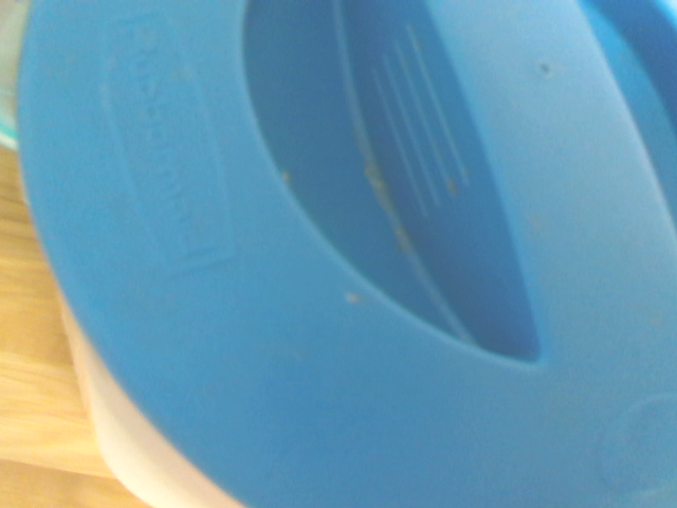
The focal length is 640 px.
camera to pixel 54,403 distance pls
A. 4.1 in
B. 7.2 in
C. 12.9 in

C

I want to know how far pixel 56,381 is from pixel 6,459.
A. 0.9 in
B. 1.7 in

B

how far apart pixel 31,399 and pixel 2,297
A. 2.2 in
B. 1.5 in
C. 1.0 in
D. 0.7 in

A

